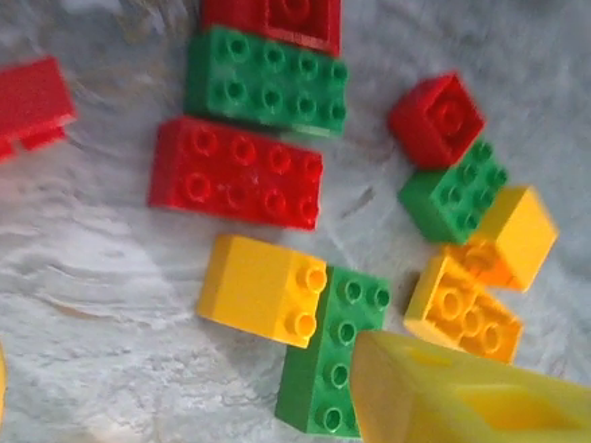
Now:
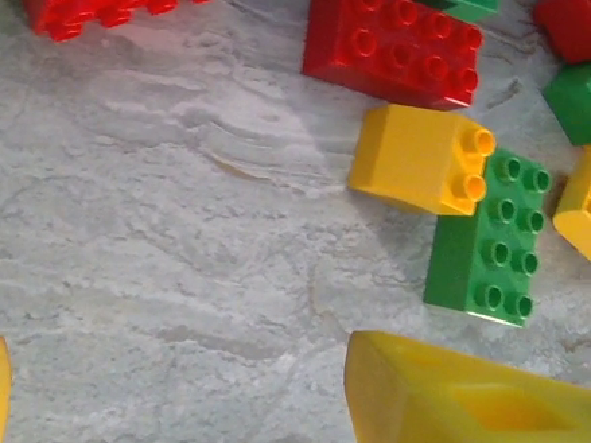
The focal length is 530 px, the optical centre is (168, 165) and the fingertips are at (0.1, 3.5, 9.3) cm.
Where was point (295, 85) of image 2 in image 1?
[141, 218]
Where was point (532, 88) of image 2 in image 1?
[387, 191]
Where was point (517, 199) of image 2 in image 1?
[358, 319]
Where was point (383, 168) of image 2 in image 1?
[224, 302]
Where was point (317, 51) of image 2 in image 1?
[159, 188]
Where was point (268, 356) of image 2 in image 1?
out of view
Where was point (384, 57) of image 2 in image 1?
[219, 199]
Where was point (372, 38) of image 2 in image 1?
[206, 182]
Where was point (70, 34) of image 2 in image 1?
out of view
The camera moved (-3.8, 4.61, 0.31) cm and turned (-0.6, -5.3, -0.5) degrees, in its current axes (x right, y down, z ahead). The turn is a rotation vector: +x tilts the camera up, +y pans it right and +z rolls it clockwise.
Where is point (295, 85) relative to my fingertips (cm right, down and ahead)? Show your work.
In image 1: (141, 218)
Lens distortion: small
Corrected for the turn = (141, 218) rotated by (0.6, 5.3, 0.5) degrees = (190, 212)
Disparity in y = 212 − 85 = 127 px
Pixels from centre = 212 − 165 = 47 px
Depth = (focal length × move down − pixels from centre × move ahead) / disparity = (530 × 4.61 − 47 × 0.31) / 127 = (2443.3 − 14.57) / 127 = 2428.73 / 127 = 19.1 cm
Right of the camera = (x − centre x) × depth / focal length = (295 − 168) × 19.1 / 530 = 4.6 cm
Down from the camera = (y − centre y) × depth / focal length = (85 − 165) × 19.1 / 530 = -2.9 cm
From the fingertips = (right, down, depth) − fingertips = (4.6, -2.9, 19.1) − (0.1, 3.5, 9.3) = (4.5, -6.4, 9.8) cm
Between the fingers? no
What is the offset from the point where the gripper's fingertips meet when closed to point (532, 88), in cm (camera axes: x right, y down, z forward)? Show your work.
In image 1: (387, 191)
Lens distortion: small
Corrected for the turn = (387, 191) rotated by (0.6, 5.3, 0.5) degrees = (447, 189)
Disparity in y = 189 − 88 = 101 px
Pixels from centre = 189 − 165 = 24 px
Depth = (focal length × move down − pixels from centre × move ahead) / disparity = (530 × 4.61 − 24 × 0.31) / 101 = (2443.3 − 7.44) / 101 = 2435.86 / 101 = 24.1 cm
Right of the camera ≈ 16.8 cm
Down from the camera ≈ -3.5 cm
From the fingertips = (right, down, depth) − fingertips = (16.8, -3.5, 24.1) − (0.1, 3.5, 9.3) = (16.7, -7.0, 14.8) cm
Between the fingers? no
